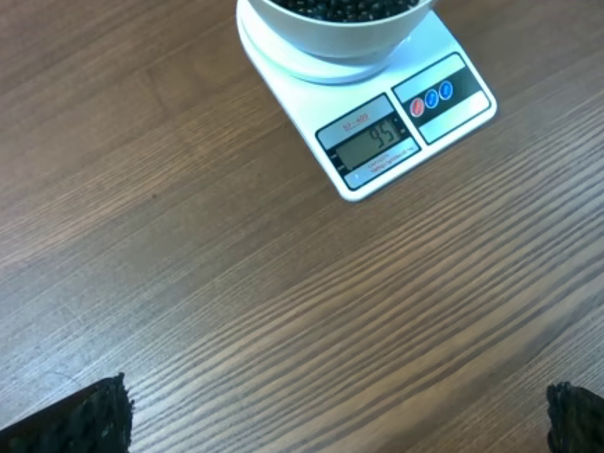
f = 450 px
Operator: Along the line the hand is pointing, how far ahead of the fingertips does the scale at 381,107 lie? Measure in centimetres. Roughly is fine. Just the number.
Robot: 29
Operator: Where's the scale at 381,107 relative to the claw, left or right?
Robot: right
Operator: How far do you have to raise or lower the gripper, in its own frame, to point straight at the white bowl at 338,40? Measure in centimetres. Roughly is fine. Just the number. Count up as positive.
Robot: 6
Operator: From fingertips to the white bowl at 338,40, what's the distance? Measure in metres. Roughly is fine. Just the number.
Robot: 0.26
